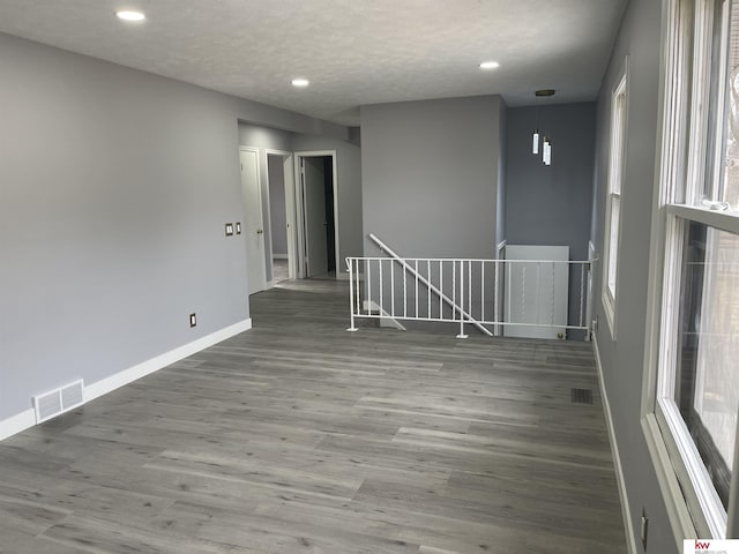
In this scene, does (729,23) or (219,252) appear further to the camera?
(219,252)

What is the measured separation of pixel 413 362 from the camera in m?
4.80

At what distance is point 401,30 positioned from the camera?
3555 mm

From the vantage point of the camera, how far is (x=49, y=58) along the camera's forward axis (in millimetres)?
3721

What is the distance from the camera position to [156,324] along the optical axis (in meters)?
4.82

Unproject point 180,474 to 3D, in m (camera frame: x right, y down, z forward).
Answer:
(-1.04, 1.10, 2.97)

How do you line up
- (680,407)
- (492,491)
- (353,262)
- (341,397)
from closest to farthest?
(680,407) < (492,491) < (341,397) < (353,262)

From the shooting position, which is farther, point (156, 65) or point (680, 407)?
point (156, 65)

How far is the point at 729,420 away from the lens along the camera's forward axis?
1.19 metres

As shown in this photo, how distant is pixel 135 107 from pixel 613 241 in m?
3.97

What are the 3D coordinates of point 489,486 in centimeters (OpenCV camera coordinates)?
(62, 108, 277)

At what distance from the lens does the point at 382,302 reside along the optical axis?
6719 mm

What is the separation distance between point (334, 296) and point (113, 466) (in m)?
5.14

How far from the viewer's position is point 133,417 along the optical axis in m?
3.79

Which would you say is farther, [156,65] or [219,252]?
[219,252]

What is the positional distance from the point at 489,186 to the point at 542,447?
3602 mm

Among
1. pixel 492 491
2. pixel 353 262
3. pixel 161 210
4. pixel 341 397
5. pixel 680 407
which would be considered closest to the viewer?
pixel 680 407

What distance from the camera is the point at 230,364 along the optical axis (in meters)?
4.92

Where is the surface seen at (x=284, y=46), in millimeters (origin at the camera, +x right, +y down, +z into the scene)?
(-611, -1659, 3867)

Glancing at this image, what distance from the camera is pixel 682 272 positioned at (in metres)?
1.60

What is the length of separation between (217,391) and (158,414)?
1.71 ft

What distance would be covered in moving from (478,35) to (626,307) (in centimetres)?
220

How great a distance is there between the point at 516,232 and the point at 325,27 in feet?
16.2
